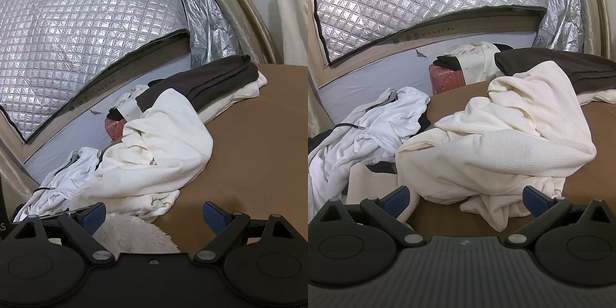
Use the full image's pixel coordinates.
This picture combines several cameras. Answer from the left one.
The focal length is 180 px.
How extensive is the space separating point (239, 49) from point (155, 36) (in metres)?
0.531

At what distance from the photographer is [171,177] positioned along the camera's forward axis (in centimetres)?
27.5

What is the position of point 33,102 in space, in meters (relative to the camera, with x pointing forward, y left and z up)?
(0.834, 0.707, 0.312)

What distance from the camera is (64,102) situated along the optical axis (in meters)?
0.892

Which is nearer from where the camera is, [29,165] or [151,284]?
[151,284]

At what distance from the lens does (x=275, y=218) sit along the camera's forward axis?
0.244ft

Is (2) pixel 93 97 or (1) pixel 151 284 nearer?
(1) pixel 151 284

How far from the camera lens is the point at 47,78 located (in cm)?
80.6

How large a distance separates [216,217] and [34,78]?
1.107 m

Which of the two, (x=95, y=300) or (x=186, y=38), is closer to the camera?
(x=95, y=300)

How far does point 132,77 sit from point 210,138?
811 millimetres

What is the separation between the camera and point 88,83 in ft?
2.872

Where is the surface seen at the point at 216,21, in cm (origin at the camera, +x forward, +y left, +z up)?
(81.2, -37.6, 83.1)

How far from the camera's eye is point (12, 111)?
0.803 m

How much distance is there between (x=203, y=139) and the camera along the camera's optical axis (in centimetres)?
32.1

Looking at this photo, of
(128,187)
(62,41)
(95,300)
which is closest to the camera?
(95,300)

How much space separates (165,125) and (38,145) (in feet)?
3.166

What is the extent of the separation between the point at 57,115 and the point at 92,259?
3.514 feet

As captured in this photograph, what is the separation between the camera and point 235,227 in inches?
2.87

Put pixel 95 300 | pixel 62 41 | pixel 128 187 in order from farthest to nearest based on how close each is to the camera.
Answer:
pixel 62 41
pixel 128 187
pixel 95 300

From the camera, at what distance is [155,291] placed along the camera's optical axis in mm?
39

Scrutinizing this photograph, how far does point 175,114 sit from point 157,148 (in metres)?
0.089

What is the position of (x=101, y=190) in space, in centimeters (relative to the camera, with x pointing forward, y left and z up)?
(28.4, 9.0, -6.1)
